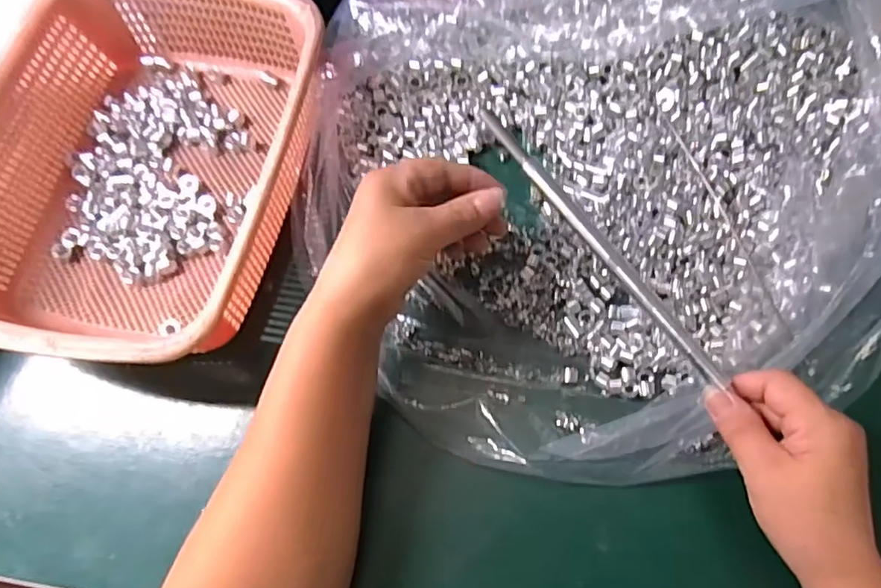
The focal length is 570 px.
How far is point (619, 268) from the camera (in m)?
0.332
